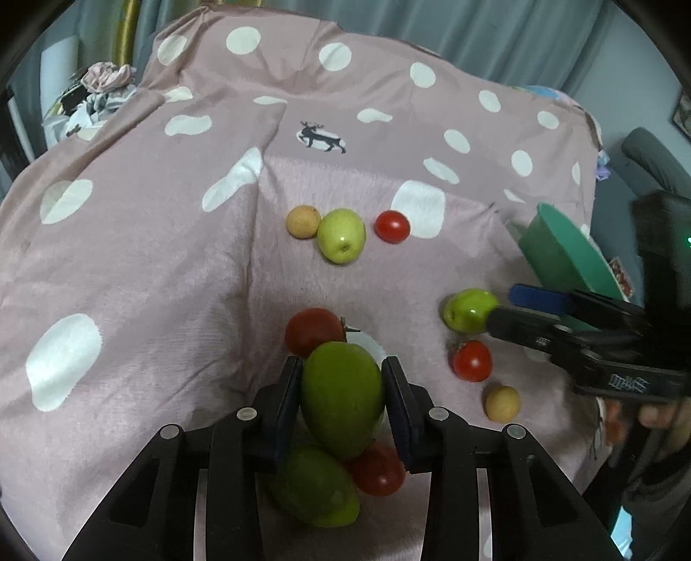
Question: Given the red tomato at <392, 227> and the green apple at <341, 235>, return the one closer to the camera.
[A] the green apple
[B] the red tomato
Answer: [A] the green apple

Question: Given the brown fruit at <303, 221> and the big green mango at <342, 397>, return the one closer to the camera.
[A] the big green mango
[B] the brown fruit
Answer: [A] the big green mango

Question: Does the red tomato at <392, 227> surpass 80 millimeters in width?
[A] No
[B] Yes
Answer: [A] No

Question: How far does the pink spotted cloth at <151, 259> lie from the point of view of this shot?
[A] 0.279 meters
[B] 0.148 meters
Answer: [B] 0.148 meters

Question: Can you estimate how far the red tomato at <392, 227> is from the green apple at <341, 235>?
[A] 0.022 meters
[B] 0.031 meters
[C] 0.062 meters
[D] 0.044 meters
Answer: [C] 0.062 meters

